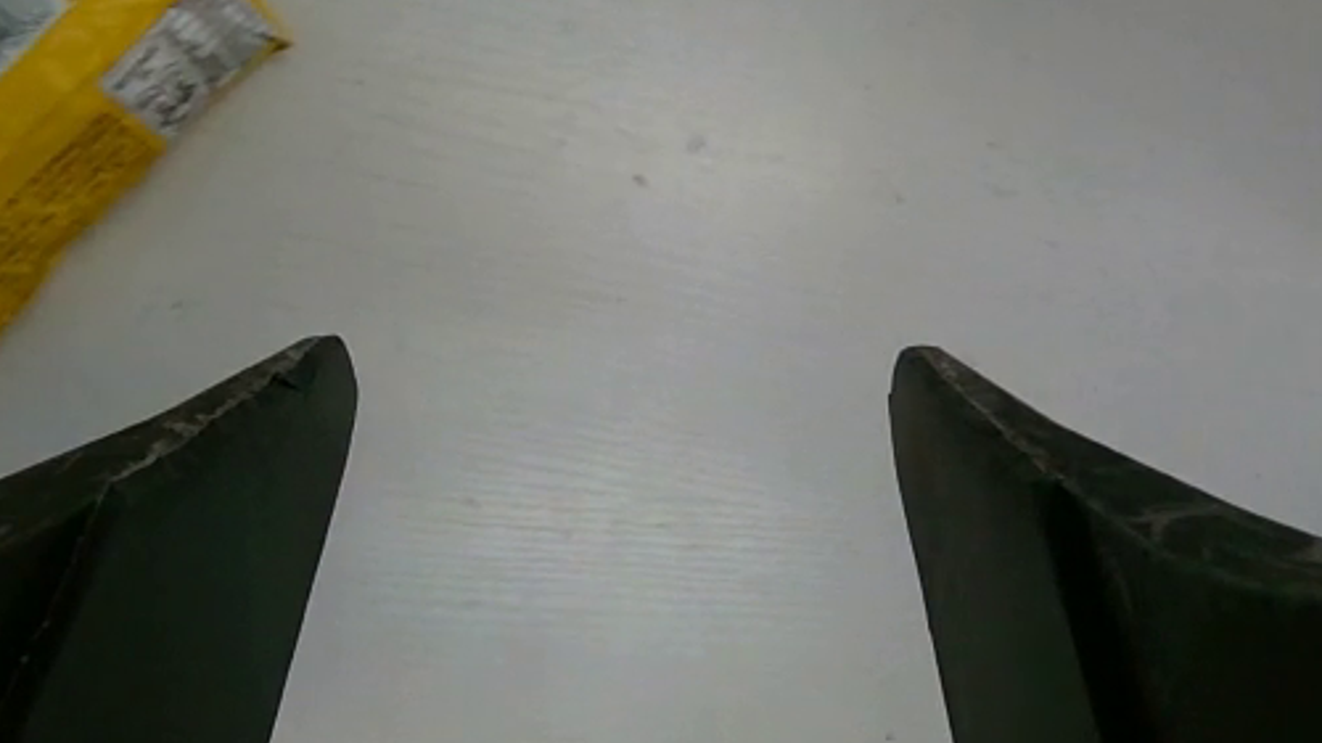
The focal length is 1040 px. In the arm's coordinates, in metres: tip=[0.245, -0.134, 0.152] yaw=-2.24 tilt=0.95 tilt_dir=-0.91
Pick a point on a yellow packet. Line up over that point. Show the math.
Yellow packet: pixel (112, 22)
Going straight down, the gripper lands at: (471, 325)
Error right in the picture ≈ -0.084 m
Error up in the picture ≈ 0.069 m
Picture right, in the arm's axes = (cos(yaw), sin(yaw)) = (cos(-2.24), sin(-2.24)) = (-0.620, -0.784)
Picture up, in the arm's axes = (-sin(yaw), cos(yaw)) = (0.784, -0.620)
Move = error right × picture right + error up × picture up = -0.084 × (-0.620, -0.784) + 0.069 × (0.784, -0.620) = (0.106, 0.023) m
Target = tip + move = (0.245, -0.134) + (0.106, 0.023) = (0.351, -0.111) m
Length of the move = √(0.106² + 0.023²) = 0.108 m
Lined up to begin with (within 0.02 m)? 0.108 ≥ 0.02, so no
